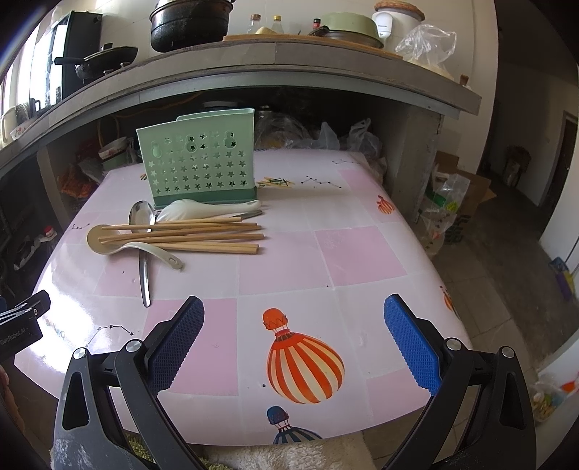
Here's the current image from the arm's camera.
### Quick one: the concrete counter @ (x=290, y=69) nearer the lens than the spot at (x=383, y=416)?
nope

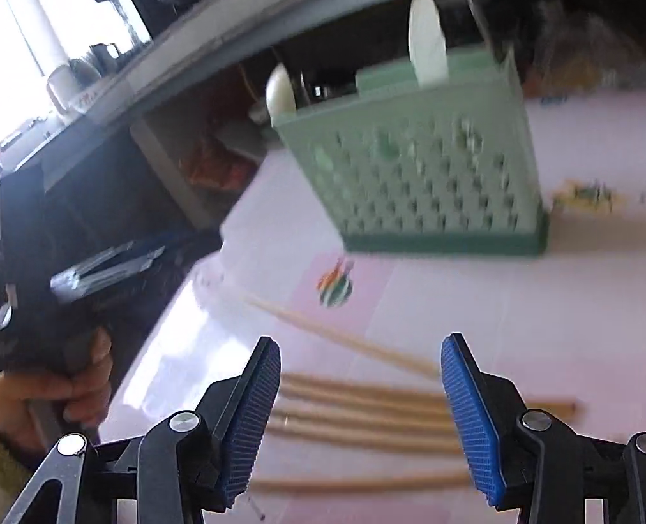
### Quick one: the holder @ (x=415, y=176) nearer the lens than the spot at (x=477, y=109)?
nope

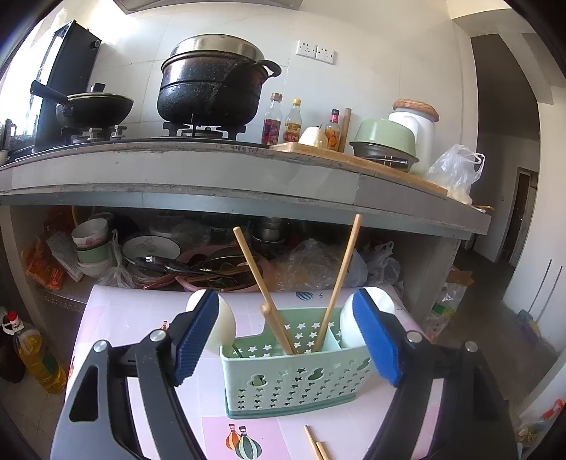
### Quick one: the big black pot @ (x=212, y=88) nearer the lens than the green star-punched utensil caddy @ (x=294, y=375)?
nope

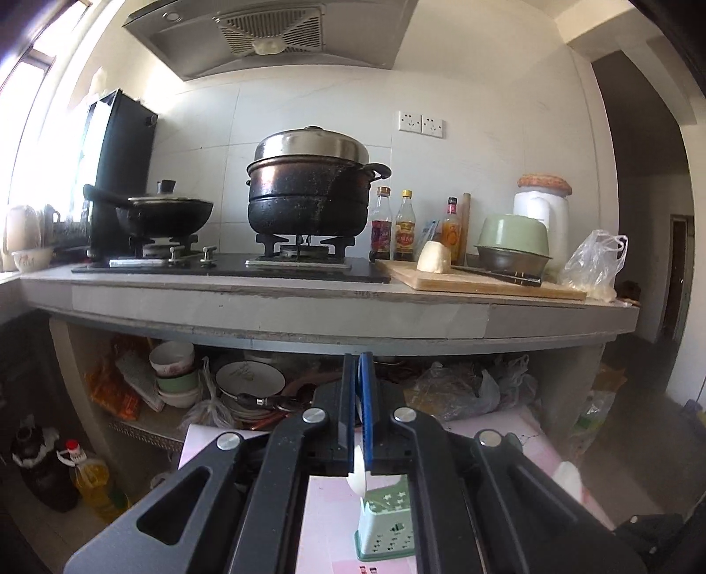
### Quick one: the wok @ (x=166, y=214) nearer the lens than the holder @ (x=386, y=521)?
nope

